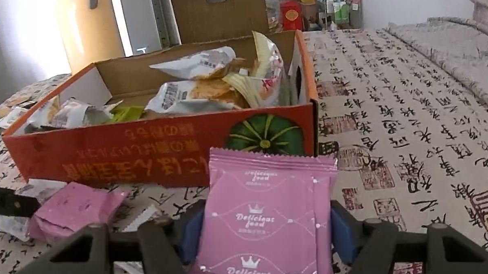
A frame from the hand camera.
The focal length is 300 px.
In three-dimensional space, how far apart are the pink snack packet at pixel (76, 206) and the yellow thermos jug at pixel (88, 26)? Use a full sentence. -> A string stretched from the pink snack packet at pixel (76, 206) to the yellow thermos jug at pixel (88, 26) would measure 0.481 m.
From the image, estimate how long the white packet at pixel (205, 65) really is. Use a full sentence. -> The span of the white packet at pixel (205, 65) along its longest direction is 0.061 m.
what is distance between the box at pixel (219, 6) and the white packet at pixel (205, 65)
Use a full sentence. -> The actual distance between the box at pixel (219, 6) and the white packet at pixel (205, 65) is close to 1.013 m.
